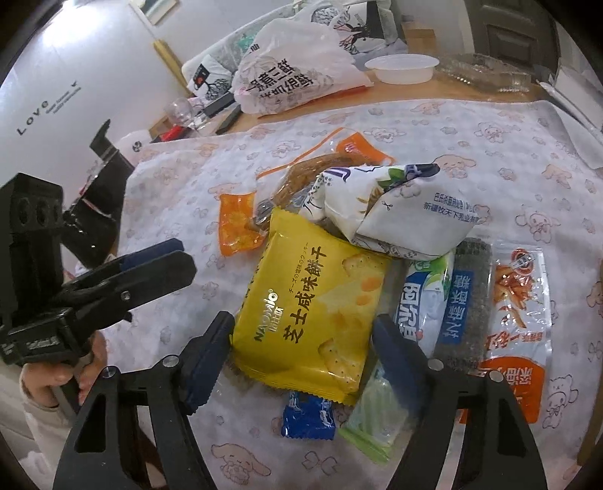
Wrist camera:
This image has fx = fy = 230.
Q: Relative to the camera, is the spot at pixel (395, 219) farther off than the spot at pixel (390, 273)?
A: no
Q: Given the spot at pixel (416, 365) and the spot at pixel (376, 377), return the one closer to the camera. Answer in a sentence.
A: Between the spot at pixel (416, 365) and the spot at pixel (376, 377), the one that comes first in depth is the spot at pixel (416, 365).
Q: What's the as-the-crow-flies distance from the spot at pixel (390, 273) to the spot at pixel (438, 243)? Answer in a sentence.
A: The distance separating the spot at pixel (390, 273) and the spot at pixel (438, 243) is roughly 4.2 cm.
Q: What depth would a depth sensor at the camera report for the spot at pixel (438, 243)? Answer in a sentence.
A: The spot at pixel (438, 243) is at a depth of 11.0 cm.
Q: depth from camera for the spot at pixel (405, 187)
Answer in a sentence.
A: The spot at pixel (405, 187) appears at a camera distance of 10.4 cm.
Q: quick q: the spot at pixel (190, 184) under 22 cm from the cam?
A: no
